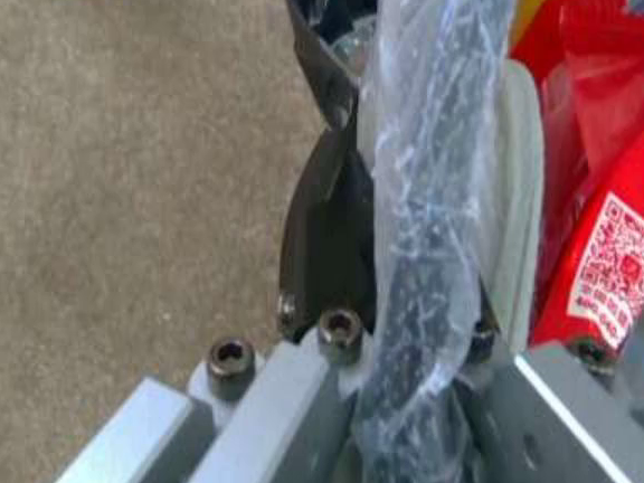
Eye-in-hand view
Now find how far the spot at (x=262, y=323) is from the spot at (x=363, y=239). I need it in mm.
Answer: 262
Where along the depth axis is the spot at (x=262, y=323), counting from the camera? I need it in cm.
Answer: 37.7
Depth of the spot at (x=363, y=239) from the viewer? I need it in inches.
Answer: 4.8
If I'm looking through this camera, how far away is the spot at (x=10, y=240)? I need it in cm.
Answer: 35.7
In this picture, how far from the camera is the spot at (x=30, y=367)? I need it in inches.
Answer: 13.4
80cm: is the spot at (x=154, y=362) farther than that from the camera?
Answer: no
